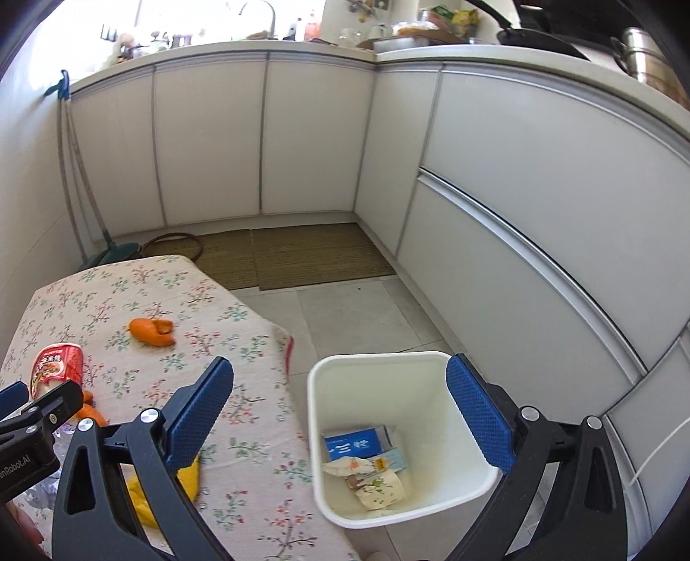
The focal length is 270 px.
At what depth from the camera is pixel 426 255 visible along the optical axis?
0.719 metres

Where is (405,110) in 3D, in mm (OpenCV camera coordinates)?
(202, -538, 672)

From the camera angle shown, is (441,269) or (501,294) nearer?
(501,294)

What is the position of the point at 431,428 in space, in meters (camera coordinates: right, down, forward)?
(0.158, 0.246, 0.393)

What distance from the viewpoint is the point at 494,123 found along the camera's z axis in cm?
40.6

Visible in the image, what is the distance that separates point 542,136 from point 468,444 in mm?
520

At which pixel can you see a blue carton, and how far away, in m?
(356,442), 0.451 m

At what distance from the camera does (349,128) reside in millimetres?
893

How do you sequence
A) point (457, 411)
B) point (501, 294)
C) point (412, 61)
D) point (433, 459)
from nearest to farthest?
point (457, 411) → point (433, 459) → point (501, 294) → point (412, 61)

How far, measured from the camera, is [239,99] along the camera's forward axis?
694 millimetres

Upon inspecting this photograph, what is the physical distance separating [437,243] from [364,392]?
0.449 meters

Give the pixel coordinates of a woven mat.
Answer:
(302, 255)

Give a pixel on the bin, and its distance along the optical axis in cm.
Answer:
(371, 367), 35.9 cm

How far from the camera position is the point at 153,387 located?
0.264 meters

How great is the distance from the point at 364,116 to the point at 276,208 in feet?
1.675

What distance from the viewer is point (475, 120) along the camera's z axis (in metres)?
0.451

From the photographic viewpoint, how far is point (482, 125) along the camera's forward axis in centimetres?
43.8

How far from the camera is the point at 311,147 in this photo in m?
0.903

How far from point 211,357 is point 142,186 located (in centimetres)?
85.0

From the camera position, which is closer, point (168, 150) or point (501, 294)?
point (501, 294)
